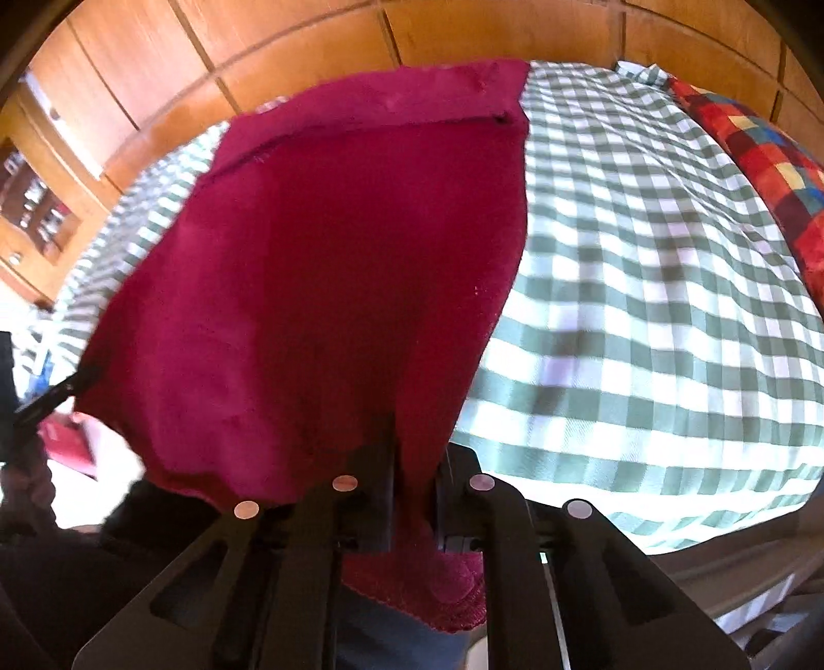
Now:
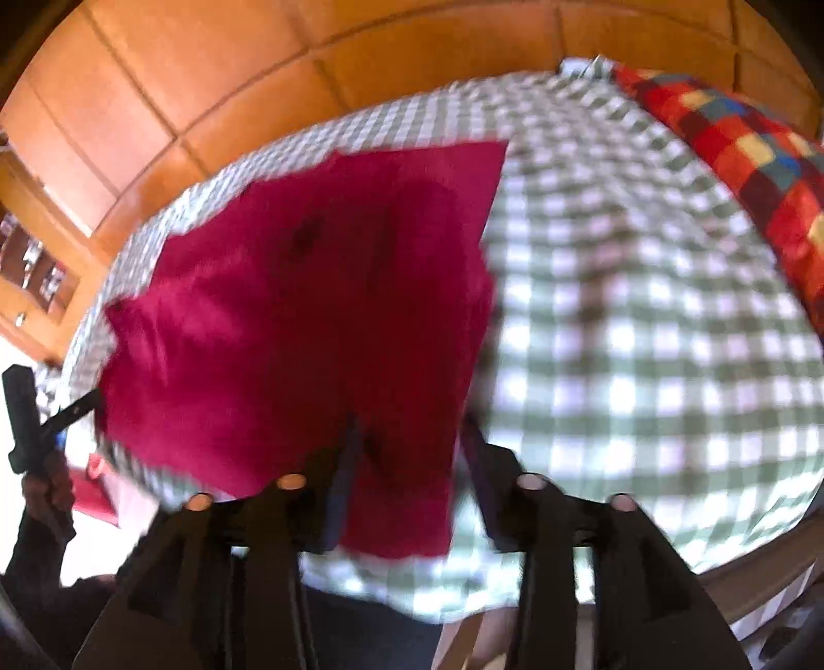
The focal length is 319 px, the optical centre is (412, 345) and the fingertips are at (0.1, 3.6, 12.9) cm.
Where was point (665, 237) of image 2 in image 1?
[719, 227]
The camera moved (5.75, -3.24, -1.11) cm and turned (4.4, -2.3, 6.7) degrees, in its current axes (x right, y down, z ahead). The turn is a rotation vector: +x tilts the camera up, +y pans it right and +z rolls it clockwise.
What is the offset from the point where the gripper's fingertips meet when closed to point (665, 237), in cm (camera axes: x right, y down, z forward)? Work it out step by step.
Same point in image 1: (719, 227)
Lens distortion: too large to triangulate
Depth ≈ 14.1 cm
Right of the camera ≈ 15.5 cm
Down from the camera ≈ -6.6 cm
From the fingertips = (right, down, depth) − fingertips = (15.5, -6.6, 14.1) − (0.1, 3.6, 12.9) = (15.4, -10.2, 1.2) cm
Would closing now pinch that exact spot? no
